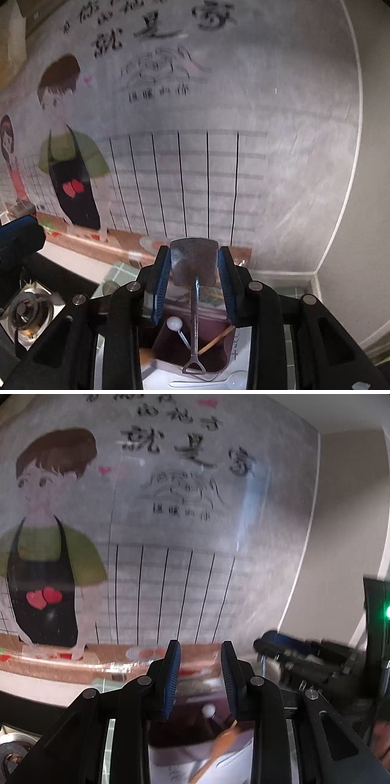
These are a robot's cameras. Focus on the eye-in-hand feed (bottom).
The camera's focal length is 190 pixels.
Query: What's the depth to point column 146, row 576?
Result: 30.0 cm
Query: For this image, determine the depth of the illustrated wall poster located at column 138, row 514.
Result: 25.7 cm
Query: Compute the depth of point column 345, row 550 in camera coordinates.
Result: 26.8 cm
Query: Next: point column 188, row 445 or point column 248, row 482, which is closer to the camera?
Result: Point column 188, row 445
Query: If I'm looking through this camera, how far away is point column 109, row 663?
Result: 34.3 cm
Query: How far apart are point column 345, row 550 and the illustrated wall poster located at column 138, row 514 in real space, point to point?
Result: 38.2 cm
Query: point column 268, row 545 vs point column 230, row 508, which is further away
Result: Point column 268, row 545
